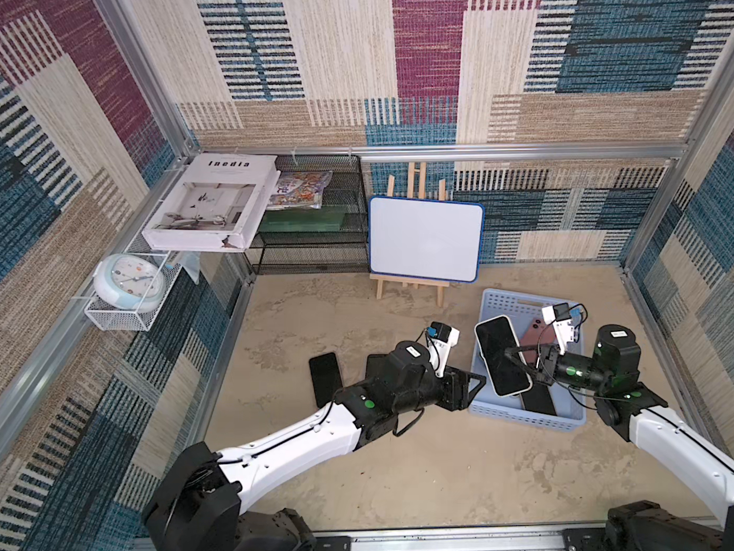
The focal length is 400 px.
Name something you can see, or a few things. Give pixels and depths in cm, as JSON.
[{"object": "small whiteboard blue frame", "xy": [439, 229], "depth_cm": 139.2}, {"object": "black wire mesh shelf", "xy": [332, 238], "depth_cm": 117.0}, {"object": "colourful snack packet", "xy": [303, 190], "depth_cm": 85.8}, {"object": "wooden tabletop easel", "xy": [420, 168], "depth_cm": 98.7}, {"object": "green flat board", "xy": [331, 219], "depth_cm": 102.9}, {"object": "white cardboard box", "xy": [219, 201], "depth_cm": 76.6}]
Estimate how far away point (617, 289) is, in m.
1.190
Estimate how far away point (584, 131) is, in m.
0.946
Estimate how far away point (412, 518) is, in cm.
79.6
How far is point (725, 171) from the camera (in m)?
0.867
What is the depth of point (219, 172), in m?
0.832
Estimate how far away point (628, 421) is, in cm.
60.1
